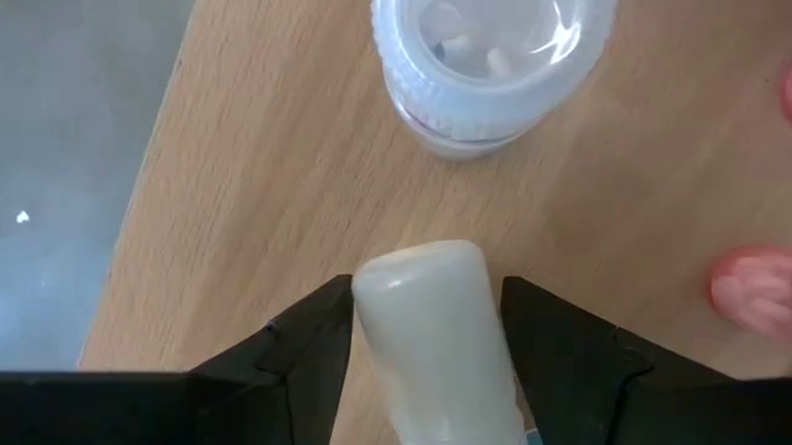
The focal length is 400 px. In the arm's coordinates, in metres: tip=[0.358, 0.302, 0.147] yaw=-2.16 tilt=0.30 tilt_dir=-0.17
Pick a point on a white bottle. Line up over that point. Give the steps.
White bottle: at (422, 291)
Spot straight below the gripper: (435, 296)
Error right in the image ≈ -0.003 m
Error up in the image ≈ 0.004 m
Image right, in the arm's axes = (cos(yaw), sin(yaw)) = (cos(-2.16), sin(-2.16)) = (-0.556, -0.831)
Image up, in the arm's axes = (-sin(yaw), cos(yaw)) = (0.831, -0.556)
Move = error right × image right + error up × image up = -0.003 × (-0.556, -0.831) + 0.004 × (0.831, -0.556) = (0.005, 0.000) m
Goal = tip + move = (0.358, 0.302) + (0.005, 0.000) = (0.363, 0.302) m
Length of the move = √(0.005² + 0.000²) = 0.005 m
Lined up to begin with (within 0.02 m)? 0.005 < 0.02, so yes
